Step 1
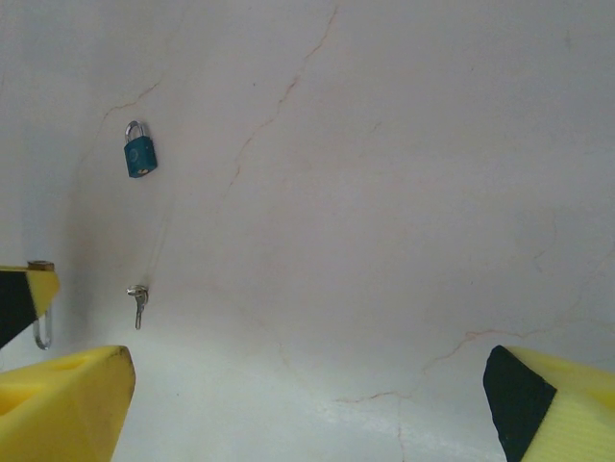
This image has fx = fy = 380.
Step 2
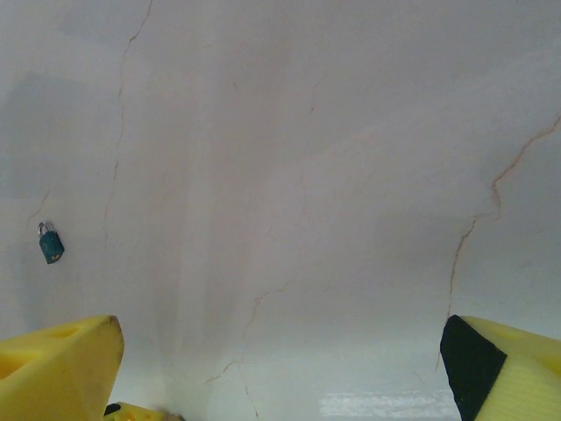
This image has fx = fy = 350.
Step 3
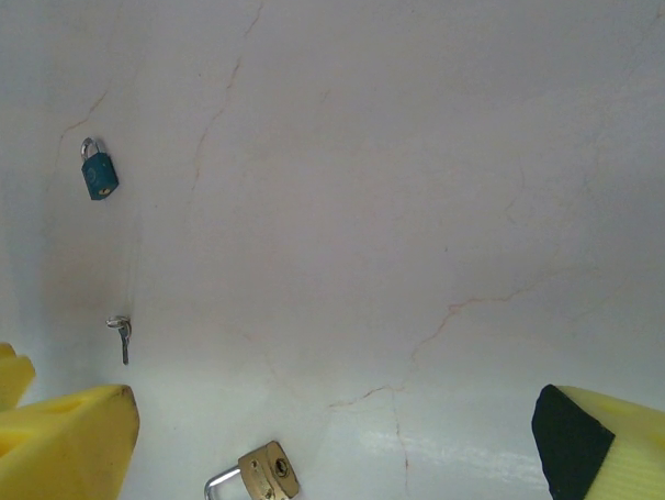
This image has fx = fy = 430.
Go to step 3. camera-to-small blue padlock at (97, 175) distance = 29.1 cm.
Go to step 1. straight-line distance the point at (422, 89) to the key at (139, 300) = 24.9 cm.
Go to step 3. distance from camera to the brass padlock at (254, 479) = 22.9 cm.
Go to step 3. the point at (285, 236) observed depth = 22.0 cm.
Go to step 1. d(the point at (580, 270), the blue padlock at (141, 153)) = 27.7 cm.
